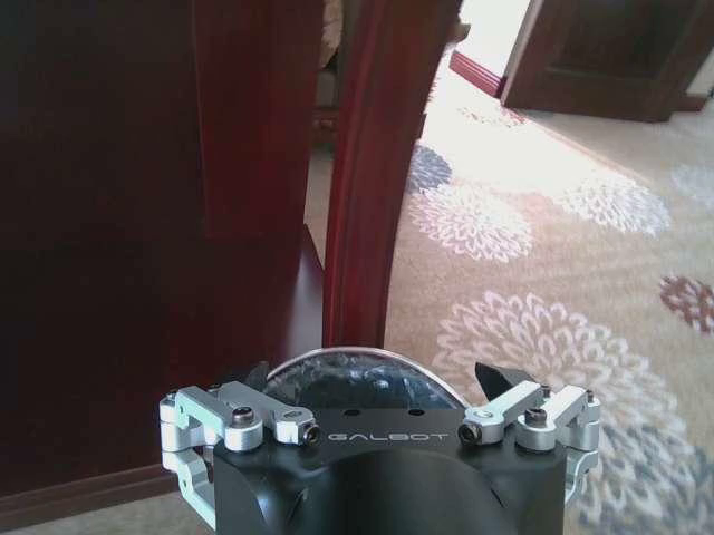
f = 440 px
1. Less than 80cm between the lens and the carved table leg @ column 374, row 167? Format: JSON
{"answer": true}
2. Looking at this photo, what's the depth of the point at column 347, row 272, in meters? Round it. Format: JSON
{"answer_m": 0.46}
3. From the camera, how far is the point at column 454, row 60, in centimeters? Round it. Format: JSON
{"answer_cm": 216}
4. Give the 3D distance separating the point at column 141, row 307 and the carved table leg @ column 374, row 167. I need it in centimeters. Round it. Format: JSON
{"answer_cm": 45}
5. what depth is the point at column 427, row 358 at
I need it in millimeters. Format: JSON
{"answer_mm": 748}
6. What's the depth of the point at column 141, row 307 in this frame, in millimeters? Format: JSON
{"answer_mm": 647}
